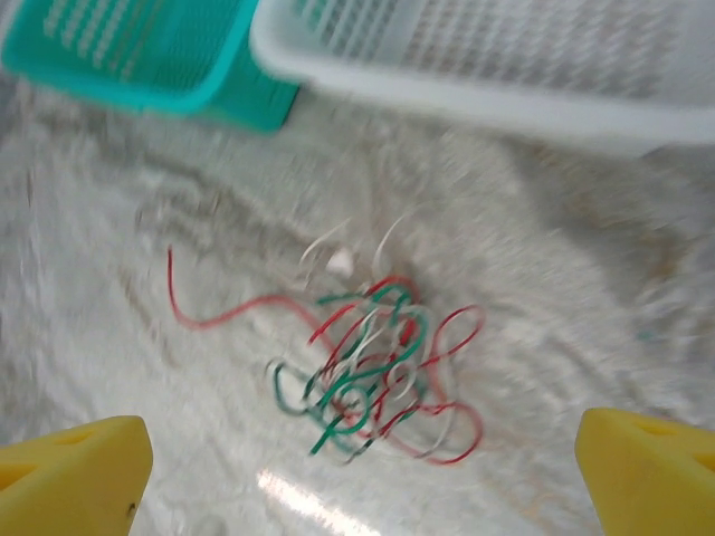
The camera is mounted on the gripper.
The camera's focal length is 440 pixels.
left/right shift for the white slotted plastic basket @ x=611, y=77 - 16 centimeters to the right
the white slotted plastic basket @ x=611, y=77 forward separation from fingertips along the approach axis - 22 centimeters
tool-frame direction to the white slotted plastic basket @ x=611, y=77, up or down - up
